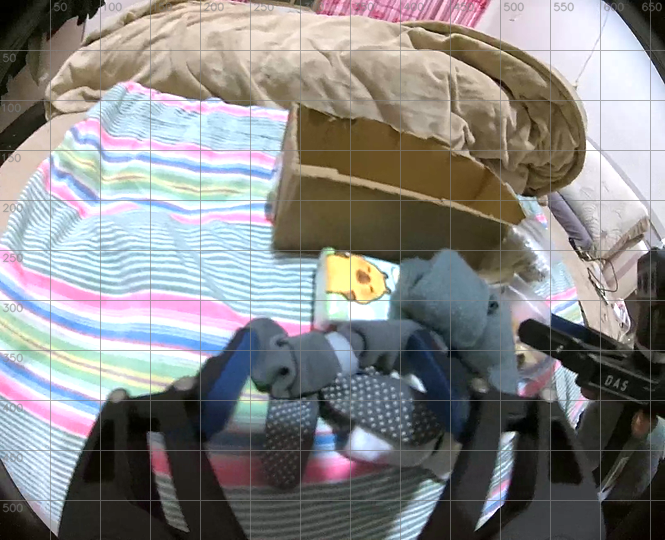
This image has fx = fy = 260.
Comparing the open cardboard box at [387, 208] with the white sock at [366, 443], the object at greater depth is the open cardboard box.
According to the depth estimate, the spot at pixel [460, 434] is 60 mm from the camera.
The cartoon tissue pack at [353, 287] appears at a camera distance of 135 mm.
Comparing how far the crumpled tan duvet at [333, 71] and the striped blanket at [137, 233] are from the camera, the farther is the crumpled tan duvet.
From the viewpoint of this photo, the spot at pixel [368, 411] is 96 mm away.
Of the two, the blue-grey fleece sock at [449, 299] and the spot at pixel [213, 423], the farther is the blue-grey fleece sock at [449, 299].
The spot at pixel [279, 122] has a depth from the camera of 260 mm.
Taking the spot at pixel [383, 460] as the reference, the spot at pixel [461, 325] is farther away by 25 mm.
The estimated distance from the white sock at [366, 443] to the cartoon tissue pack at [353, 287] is 79 mm.
